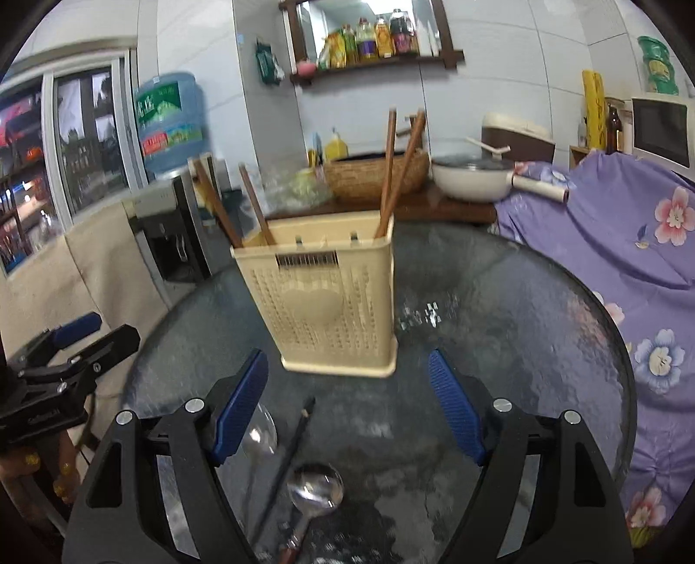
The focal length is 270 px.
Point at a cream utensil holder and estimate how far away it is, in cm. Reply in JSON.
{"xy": [322, 286], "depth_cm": 22.7}
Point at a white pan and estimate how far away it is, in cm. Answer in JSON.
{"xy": [469, 179], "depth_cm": 67.2}
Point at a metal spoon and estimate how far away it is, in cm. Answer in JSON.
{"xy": [315, 486], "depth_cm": 16.2}
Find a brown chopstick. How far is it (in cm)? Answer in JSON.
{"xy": [242, 169], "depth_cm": 26.8}
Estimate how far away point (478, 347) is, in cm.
28.8
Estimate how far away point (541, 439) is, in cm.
5.5
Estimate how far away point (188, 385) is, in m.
0.294
